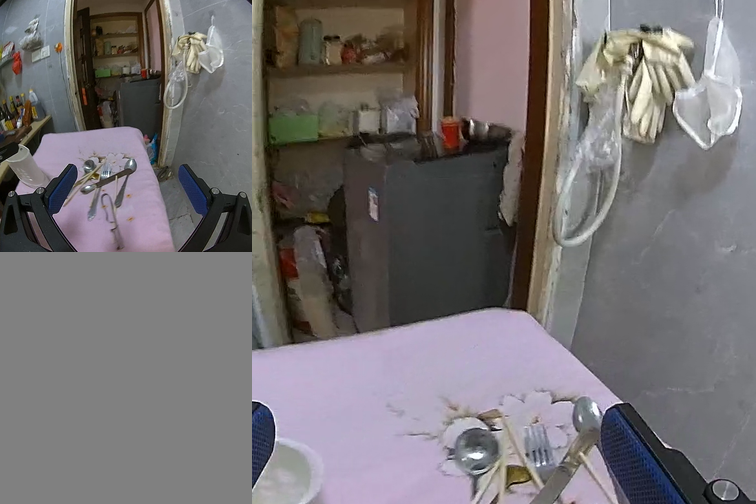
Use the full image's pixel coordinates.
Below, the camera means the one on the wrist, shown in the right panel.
If you measured straight from the ladle spoon at x=475, y=454 to the tabletop at x=342, y=379 with a ruler, what would you get?
Options: 5 cm | 18 cm | 9 cm
18 cm

Give an estimate of the distance between pixel x=468, y=73 and pixel x=315, y=365.
Options: 77 cm | 321 cm | 157 cm
157 cm

What's the distance to pixel x=386, y=264 from the camera position?
Options: 122 cm | 68 cm | 38 cm
122 cm

So how far is pixel x=315, y=260 from the open doorway at x=406, y=101?
Options: 45 cm | 92 cm
92 cm

Find the depth of the tabletop at x=342, y=379.
Options: 41 cm | 119 cm | 58 cm | 83 cm
41 cm

the camera and the ladle spoon at x=475, y=454 less than 80 cm apart?
Options: Yes | No
Yes

Which is closer to the camera if you compare pixel x=643, y=183 and the open doorway at x=406, y=101?
Options: the open doorway at x=406, y=101 | pixel x=643, y=183
pixel x=643, y=183

Determine whether pixel x=315, y=260 or pixel x=489, y=150 is closer to the camera.
Options: pixel x=315, y=260 | pixel x=489, y=150
pixel x=489, y=150

